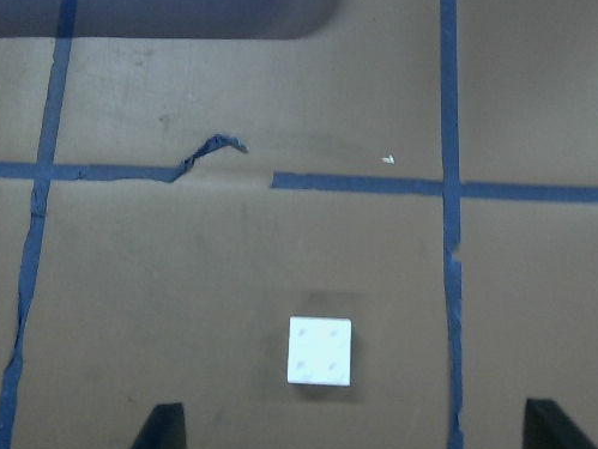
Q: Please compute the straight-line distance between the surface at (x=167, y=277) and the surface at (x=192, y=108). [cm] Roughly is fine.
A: 10 cm
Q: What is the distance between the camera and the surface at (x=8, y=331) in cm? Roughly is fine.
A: 31 cm
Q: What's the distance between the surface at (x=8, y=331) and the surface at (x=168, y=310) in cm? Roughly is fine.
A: 9 cm
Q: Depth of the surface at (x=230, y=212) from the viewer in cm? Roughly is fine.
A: 32 cm
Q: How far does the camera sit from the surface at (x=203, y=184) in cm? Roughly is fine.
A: 32 cm
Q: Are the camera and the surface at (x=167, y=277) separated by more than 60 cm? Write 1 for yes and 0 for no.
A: 0
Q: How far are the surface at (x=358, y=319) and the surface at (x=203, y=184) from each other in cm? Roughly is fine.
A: 12 cm
